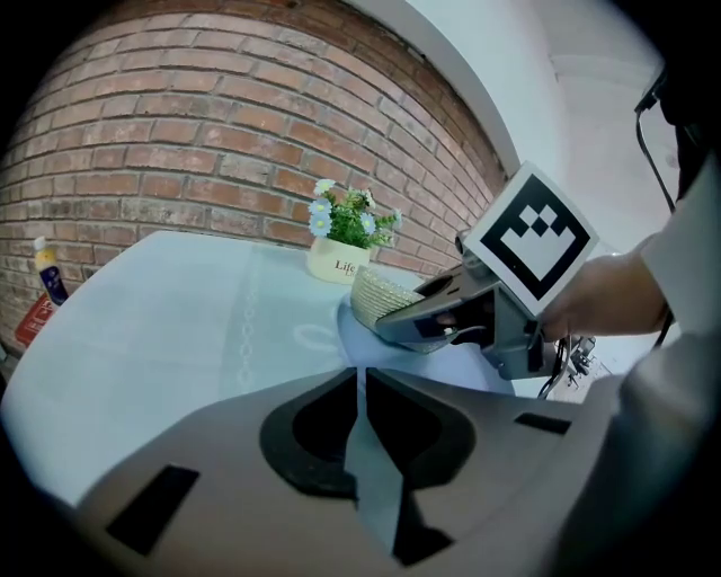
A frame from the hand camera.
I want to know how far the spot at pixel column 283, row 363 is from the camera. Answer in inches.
5 inches
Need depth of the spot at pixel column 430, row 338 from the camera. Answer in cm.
13 centimetres
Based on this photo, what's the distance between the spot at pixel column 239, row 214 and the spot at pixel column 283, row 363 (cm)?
35 centimetres
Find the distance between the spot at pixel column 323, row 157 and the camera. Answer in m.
0.33 metres
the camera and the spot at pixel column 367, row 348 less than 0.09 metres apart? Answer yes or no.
no
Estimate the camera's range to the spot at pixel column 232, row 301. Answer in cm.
17 centimetres
